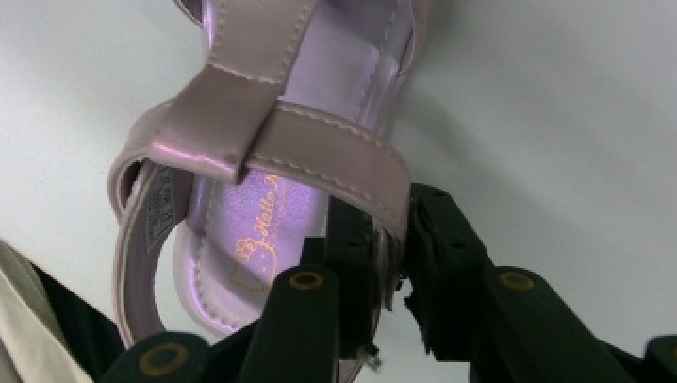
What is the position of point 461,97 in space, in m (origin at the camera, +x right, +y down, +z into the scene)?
(0.038, -0.029, 0.125)

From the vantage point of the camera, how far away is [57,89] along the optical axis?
13.7cm

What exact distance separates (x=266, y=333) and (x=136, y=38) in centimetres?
11.2

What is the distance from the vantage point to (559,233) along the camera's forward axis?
0.132 meters

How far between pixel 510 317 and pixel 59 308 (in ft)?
1.022

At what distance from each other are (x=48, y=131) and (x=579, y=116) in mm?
173

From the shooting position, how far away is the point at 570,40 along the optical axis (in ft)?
0.388

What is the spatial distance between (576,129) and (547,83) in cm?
1.7

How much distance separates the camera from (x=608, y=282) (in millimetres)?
134

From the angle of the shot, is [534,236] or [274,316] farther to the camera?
[534,236]

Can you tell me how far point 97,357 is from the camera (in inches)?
11.28

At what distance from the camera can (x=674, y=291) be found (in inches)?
5.23

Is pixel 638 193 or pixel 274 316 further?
pixel 638 193

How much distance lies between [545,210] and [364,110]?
0.068 meters

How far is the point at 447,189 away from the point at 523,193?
0.024 m

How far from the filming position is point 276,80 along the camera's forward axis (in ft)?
0.259

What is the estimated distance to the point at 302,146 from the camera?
75mm

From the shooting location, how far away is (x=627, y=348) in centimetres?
13.9

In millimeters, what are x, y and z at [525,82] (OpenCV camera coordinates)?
(57, -33, 122)

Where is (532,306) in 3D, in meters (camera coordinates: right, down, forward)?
(0.031, 0.018, 0.063)

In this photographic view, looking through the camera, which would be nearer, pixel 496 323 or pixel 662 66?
pixel 496 323
